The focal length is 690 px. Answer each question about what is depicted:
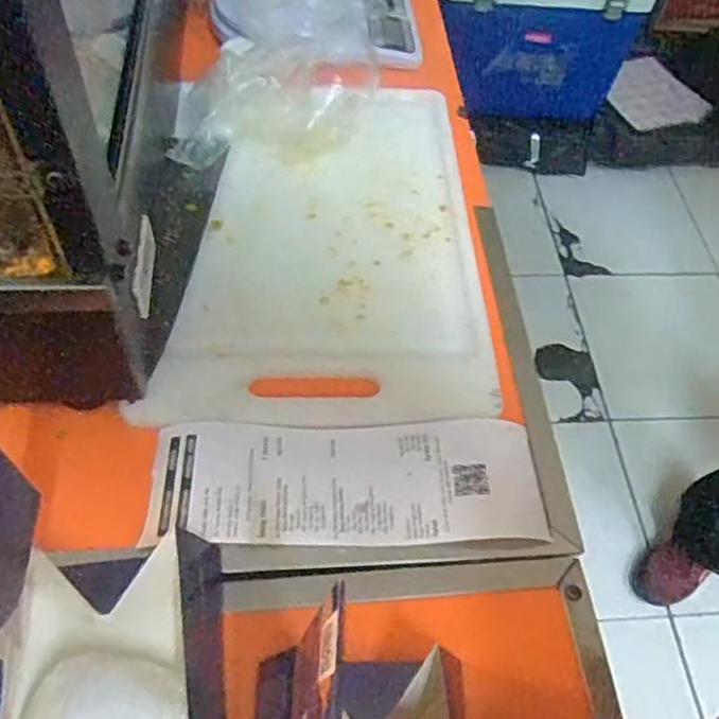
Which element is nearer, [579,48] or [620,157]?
[579,48]

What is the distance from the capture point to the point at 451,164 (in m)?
0.57

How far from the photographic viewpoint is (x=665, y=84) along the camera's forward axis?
68.28 inches

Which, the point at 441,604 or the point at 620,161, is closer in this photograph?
the point at 441,604

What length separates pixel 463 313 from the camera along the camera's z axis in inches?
19.47

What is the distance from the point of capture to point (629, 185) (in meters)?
1.83

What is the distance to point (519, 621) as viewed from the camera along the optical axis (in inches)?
15.29

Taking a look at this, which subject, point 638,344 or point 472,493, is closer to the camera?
point 472,493

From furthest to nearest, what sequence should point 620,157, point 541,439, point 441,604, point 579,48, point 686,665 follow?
point 620,157 > point 579,48 > point 686,665 > point 541,439 > point 441,604

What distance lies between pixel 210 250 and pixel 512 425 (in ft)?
0.80

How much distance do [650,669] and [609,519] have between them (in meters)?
0.26

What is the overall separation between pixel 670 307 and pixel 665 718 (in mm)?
861

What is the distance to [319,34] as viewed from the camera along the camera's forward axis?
2.048 feet

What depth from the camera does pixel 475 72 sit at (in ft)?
5.12

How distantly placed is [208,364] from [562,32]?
4.499 feet

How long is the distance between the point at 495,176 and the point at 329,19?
1.16 meters

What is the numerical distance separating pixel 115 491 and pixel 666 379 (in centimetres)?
135.4

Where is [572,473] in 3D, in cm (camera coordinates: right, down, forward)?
(41.3, 22.1, 134.4)

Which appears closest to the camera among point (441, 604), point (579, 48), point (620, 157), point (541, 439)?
point (441, 604)

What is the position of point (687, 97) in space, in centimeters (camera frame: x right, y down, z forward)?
(84.1, -67.2, 177.3)

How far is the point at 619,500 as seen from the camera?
1.30m

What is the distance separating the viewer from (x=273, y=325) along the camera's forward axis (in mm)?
473

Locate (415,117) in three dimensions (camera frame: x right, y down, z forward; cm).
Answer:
(4.7, -20.4, 58.3)
